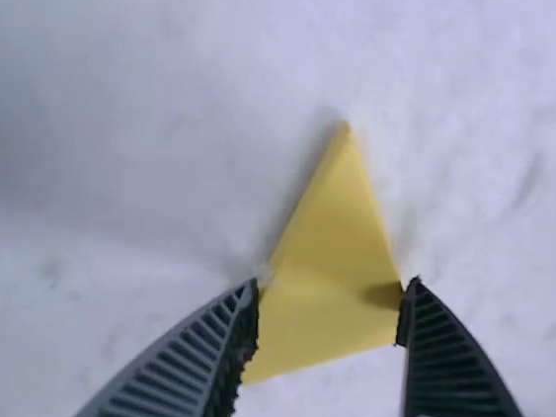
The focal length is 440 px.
From this vantage point, how far off is the yellow triangle at (332, 267)? Report lengths in inches. Digits only.
=> 4.7
Please report the distance between the lens and pixel (143, 126). Report lengths in inches. Digits only.
=> 4.4
What's the range from the camera to pixel (162, 343)? Report lengths in inches. Digits only.
=> 3.8
Not the pixel distance, the real one: how far is the yellow triangle at (332, 267) from pixel (143, 126)? Report lengths in inches. Digits only.
=> 2.4
